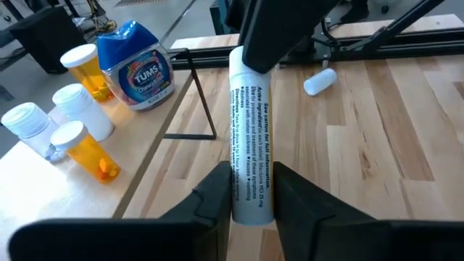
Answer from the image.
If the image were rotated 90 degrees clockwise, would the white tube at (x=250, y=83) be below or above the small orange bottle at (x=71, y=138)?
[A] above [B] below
[B]
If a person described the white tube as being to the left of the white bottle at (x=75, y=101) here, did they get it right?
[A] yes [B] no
[B]
